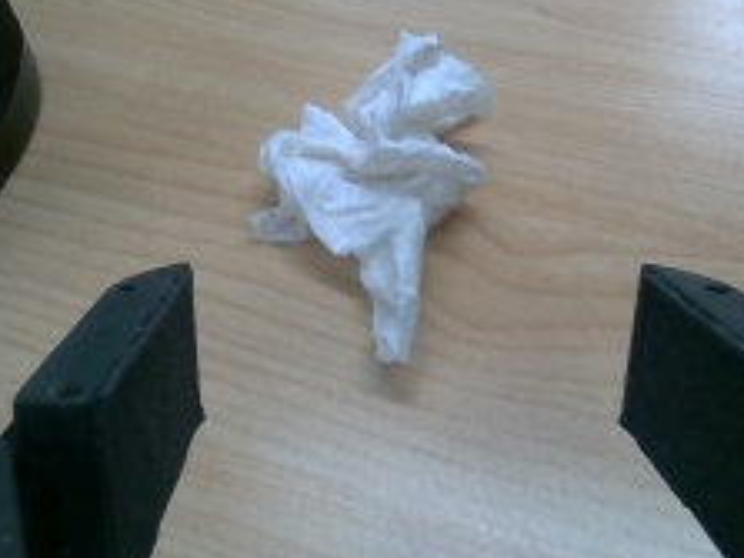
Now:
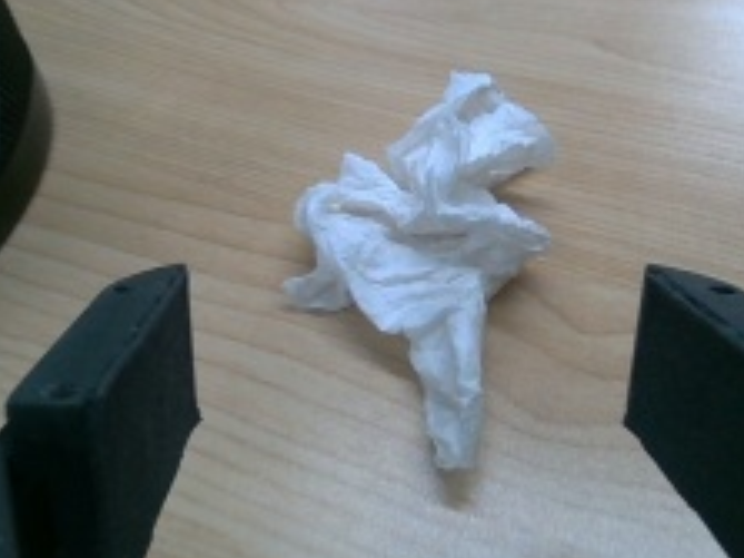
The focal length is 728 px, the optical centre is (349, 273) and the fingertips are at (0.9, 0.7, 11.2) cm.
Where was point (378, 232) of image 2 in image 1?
[333, 172]
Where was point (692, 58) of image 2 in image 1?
[622, 22]
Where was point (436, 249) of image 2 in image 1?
[387, 188]
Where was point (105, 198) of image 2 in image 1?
[90, 154]
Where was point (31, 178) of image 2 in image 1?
[21, 138]
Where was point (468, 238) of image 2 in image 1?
[415, 177]
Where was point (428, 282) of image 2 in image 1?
[376, 211]
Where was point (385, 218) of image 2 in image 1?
[340, 161]
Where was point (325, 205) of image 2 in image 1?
[286, 148]
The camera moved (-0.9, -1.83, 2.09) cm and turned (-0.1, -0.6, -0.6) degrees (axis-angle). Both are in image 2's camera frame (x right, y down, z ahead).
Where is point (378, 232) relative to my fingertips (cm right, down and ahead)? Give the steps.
Match in image 1: (333, 172)
Lens distortion: small
Corrected for the turn = (333, 172) rotated by (0.1, 0.6, 0.6) degrees = (342, 171)
Parallax in y = 171 - 232 = -61 px
Pixels from centre = 171 - 273 = -102 px
Depth = (focal length * move down - pixels from centre * move ahead) / parallax = (728 * (-1.83) - (-102) * 2.09) / (-61) = (-1332.24 - (-213.18)) / (-61) = -1119.06 / (-61) = 18.3 cm
Right of the camera = (x - centre x) * depth / focal length = (378 - 349) * 18.3 / 728 = 0.7 cm
Down from the camera = (y - centre y) * depth / focal length = (232 - 273) * 18.3 / 728 = -1.0 cm
Offset = (right, down, depth) - fingertips = (0.7, -1.0, 18.3) - (0.9, 0.7, 11.2) = (-0.2, -1.7, 7.1) cm
Between the fingers? no
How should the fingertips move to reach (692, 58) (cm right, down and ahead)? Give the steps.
Match in image 1: (622, 22)
Lens distortion: small
Corrected for the turn = (622, 22) rotated by (0.1, 0.6, 0.6) degrees = (634, 22)
Parallax in x = 634 - 692 = -58 px
Pixels from centre = 634 - 349 = 285 px
Depth = (focal length * move right - pixels from centre * move ahead) / parallax = (728 * (-0.9) - 285 * 2.09) / (-58) = (-655.2 - 595.65) / (-58) = -1250.85 / (-58) = 21.6 cm
Right of the camera = (x - centre x) * depth / focal length = (692 - 349) * 21.6 / 728 = 10.2 cm
Down from the camera = (y - centre y) * depth / focal length = (58 - 273) * 21.6 / 728 = -6.4 cm
Offset = (right, down, depth) - fingertips = (10.2, -6.4, 21.6) - (0.9, 0.7, 11.2) = (9.3, -7.1, 10.4) cm
Between the fingers? no
